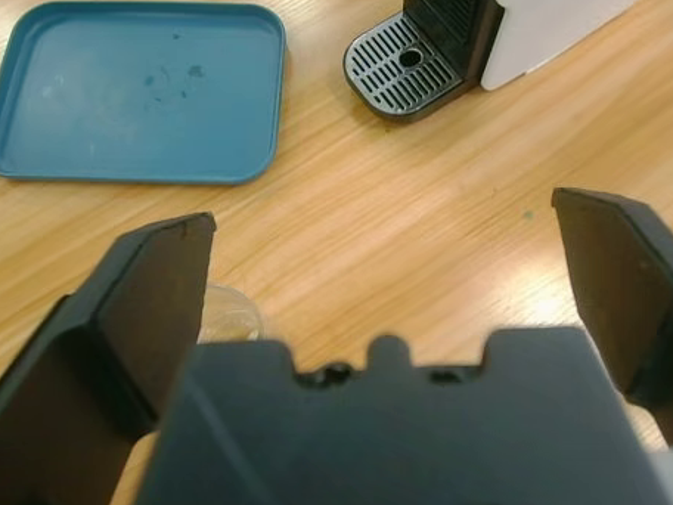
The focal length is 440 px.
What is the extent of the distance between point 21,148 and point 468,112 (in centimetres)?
37.4

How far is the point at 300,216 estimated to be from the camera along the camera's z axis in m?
0.35

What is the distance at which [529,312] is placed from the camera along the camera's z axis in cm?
31.8

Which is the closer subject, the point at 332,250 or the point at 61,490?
the point at 61,490

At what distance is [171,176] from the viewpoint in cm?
36.1

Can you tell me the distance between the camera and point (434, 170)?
0.35 metres

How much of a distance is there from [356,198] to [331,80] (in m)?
0.11

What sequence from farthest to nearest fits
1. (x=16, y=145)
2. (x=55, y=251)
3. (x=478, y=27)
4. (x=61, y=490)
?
(x=16, y=145) → (x=55, y=251) → (x=478, y=27) → (x=61, y=490)

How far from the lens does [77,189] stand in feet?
1.23

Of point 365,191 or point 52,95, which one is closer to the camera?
point 365,191

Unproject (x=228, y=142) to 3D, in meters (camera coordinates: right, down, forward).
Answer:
(-0.089, -0.091, 0.372)

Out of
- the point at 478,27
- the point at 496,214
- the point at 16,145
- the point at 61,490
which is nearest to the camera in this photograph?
the point at 61,490

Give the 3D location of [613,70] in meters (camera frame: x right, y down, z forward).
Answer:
(0.244, -0.161, 0.361)

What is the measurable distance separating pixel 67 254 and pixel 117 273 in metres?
0.32

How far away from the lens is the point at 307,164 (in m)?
0.36

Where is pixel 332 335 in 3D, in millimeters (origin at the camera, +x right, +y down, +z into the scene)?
(-2, 62, 327)

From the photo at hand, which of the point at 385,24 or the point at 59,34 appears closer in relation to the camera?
the point at 385,24

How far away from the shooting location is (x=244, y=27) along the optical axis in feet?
1.31

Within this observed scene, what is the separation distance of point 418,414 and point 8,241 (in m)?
0.41

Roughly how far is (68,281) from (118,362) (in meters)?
0.32

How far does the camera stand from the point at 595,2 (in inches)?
12.66

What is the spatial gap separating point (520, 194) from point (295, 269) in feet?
0.62

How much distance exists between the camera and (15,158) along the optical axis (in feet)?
1.26
